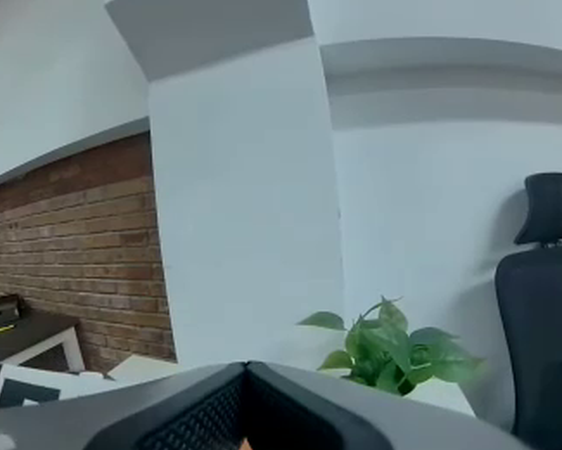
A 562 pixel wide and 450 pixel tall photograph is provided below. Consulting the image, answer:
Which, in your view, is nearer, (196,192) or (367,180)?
(196,192)

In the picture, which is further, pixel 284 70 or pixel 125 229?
pixel 125 229

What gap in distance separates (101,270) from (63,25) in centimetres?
97.3

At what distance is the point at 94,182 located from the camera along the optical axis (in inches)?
32.01

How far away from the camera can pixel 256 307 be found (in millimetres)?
544

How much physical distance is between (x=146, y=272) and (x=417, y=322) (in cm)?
86.3

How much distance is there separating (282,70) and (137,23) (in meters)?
0.335

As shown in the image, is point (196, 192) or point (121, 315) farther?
point (121, 315)

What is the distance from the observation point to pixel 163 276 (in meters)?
0.799

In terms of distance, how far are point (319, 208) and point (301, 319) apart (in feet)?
0.763

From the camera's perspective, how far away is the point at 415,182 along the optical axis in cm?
63.9

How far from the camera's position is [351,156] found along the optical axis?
0.661 m

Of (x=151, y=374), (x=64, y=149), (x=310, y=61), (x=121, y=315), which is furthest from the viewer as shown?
(x=121, y=315)

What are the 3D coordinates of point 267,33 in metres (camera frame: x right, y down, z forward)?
(-0.020, -0.396, 0.474)

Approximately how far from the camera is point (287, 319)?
0.534 meters

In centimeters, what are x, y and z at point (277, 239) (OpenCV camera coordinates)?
(-0.7, 3.0, 52.5)

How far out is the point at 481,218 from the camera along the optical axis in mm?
616

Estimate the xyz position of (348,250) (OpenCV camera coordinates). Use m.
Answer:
(0.179, 0.066, 0.683)

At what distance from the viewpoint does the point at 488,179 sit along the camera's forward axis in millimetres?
605

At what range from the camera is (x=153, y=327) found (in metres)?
0.828

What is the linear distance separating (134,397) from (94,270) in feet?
3.413

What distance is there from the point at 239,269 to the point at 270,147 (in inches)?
10.26

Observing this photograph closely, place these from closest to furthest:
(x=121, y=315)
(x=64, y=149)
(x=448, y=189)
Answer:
(x=448, y=189) → (x=64, y=149) → (x=121, y=315)
